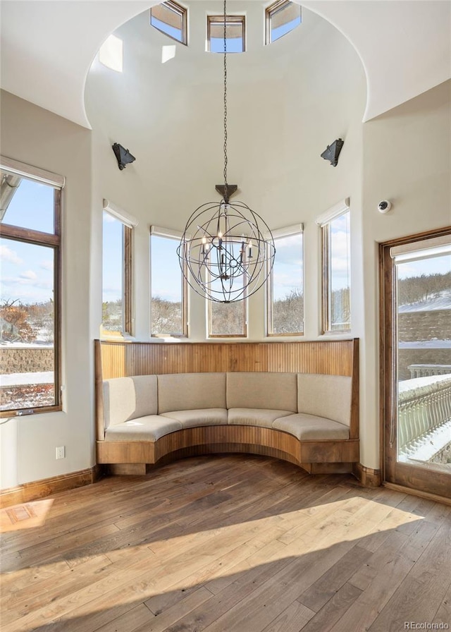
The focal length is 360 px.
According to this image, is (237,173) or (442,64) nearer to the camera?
(442,64)

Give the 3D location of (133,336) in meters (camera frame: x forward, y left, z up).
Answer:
(4.29, 1.11, -0.25)

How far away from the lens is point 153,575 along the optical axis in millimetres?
2037

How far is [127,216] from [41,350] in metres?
1.85

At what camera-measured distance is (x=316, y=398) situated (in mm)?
4102

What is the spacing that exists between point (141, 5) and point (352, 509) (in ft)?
13.3

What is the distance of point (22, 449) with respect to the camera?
118 inches

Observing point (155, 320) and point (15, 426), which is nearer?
point (15, 426)

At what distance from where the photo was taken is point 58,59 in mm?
2814

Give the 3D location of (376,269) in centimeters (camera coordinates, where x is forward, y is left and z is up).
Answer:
(338, -143, 44)

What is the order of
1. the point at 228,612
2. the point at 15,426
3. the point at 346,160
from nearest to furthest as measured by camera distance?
the point at 228,612
the point at 15,426
the point at 346,160

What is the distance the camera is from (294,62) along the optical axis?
4145 millimetres

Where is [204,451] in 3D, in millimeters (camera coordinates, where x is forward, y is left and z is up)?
(4320, 261, -1646)

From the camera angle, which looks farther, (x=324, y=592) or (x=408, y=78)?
(x=408, y=78)

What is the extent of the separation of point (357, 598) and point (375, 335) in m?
2.12

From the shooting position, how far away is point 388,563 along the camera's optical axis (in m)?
2.15

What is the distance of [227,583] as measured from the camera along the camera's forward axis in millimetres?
1975

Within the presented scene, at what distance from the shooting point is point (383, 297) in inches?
133

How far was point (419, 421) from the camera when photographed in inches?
124

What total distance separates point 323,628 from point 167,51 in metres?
5.28

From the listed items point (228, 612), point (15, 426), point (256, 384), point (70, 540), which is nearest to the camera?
point (228, 612)

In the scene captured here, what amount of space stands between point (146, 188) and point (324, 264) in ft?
7.94

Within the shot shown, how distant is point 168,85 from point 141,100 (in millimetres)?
405
